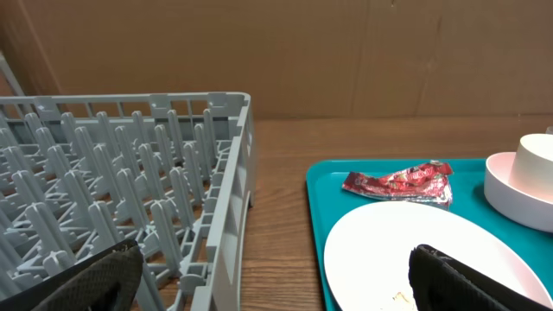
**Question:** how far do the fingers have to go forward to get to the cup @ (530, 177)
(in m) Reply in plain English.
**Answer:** Projected onto the approach axis, the distance from the fingertips to the cup @ (530, 177) comes to 0.191 metres.

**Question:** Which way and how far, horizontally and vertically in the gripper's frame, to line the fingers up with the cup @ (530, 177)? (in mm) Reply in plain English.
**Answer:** To center the cup @ (530, 177) on the tool axis, the gripper moves 277 millimetres right and 82 millimetres down.

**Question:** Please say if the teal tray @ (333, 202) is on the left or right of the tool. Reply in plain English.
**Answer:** In the photo, the teal tray @ (333, 202) is found to the right of the gripper.

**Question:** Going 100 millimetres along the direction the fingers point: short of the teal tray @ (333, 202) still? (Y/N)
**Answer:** Y.

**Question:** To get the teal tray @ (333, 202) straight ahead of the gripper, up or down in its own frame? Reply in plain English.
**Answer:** To aim directly at the teal tray @ (333, 202), the end effector must shift, in its own frame, down.

